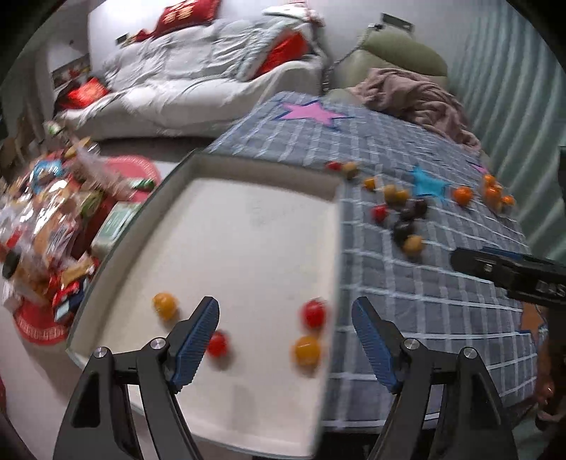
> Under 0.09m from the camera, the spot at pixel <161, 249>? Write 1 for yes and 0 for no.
0
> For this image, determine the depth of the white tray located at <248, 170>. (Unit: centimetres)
27.8cm or so.
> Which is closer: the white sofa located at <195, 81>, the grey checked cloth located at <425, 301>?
The grey checked cloth is closer to the camera.
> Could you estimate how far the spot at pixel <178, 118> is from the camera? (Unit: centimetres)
Close to 104.6cm.
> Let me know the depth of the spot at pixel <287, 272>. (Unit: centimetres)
Maybe 20.4cm.
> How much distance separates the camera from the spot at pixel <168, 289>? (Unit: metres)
Estimated at 0.180m.
